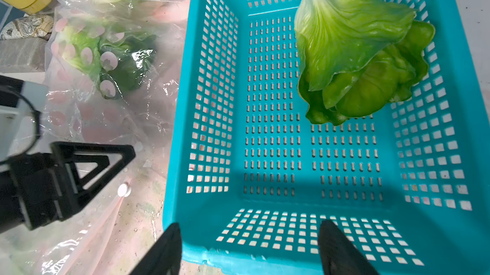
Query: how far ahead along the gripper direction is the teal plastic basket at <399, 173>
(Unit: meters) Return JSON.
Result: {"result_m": 0.124}
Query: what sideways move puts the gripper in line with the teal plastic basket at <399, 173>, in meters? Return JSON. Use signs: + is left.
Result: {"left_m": -0.167}
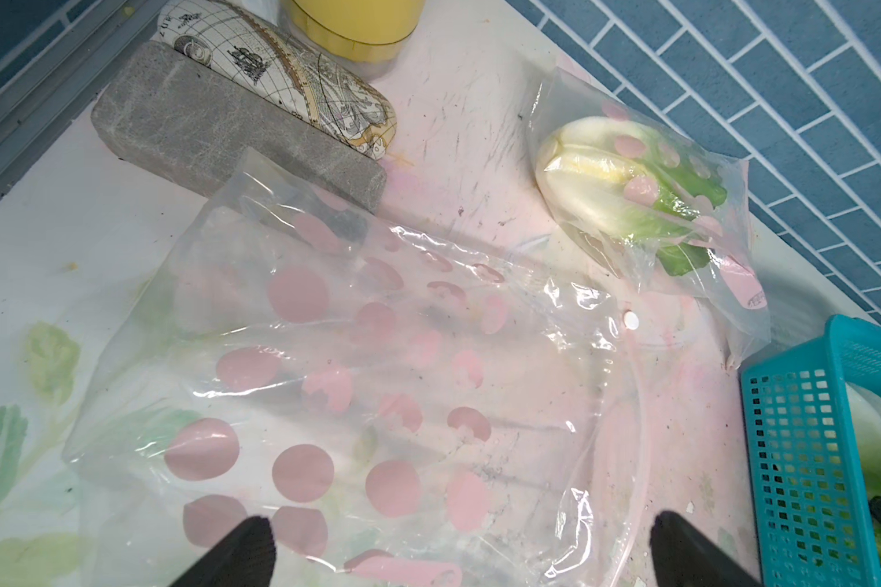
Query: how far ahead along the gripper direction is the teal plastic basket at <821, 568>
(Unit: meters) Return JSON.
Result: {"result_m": 0.142}
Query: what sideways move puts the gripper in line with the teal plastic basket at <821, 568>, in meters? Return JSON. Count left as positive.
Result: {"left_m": -0.320}
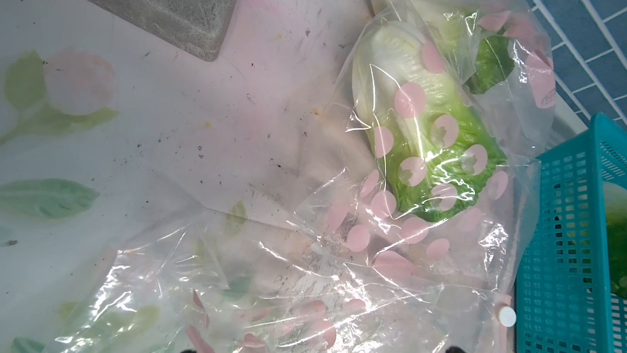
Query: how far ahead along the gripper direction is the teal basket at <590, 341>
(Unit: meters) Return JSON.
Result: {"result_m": 0.122}
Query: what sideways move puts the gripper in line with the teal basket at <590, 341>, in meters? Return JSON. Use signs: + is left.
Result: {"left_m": -0.300}
